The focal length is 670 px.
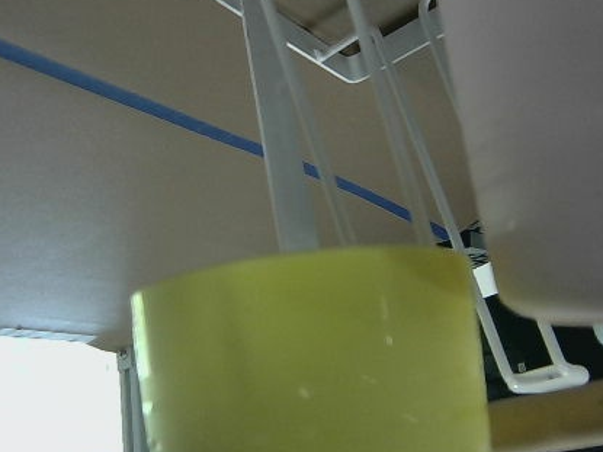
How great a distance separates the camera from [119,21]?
10.07 inches

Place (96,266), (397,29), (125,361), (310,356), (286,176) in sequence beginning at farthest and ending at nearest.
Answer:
(125,361)
(96,266)
(397,29)
(286,176)
(310,356)

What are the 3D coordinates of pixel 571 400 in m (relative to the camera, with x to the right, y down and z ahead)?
(0.061, 0.039, 0.158)

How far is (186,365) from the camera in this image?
0.100m

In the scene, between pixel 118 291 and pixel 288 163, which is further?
pixel 118 291

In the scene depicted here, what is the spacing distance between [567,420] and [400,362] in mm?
79

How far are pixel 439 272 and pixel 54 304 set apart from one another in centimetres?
52.8

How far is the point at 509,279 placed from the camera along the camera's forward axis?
0.111 metres

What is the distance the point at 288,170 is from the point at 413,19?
0.341 ft

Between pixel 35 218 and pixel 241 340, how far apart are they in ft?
1.160

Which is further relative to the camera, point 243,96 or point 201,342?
point 243,96

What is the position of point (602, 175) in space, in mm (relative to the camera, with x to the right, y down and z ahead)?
(43, -7, 97)

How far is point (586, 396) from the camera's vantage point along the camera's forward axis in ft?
0.512

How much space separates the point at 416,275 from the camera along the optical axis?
3.99 inches

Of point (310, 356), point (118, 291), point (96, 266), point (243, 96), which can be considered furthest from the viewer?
point (118, 291)

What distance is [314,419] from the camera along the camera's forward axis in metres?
0.093

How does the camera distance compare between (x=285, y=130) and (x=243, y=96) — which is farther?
(x=243, y=96)

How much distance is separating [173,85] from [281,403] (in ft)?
0.765

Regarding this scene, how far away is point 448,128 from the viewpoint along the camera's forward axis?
1.267ft

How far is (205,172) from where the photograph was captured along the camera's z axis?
15.31 inches

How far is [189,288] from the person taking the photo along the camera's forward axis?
100mm

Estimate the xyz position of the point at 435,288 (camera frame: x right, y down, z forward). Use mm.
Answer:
(20, 9, 103)

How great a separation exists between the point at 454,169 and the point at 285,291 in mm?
363
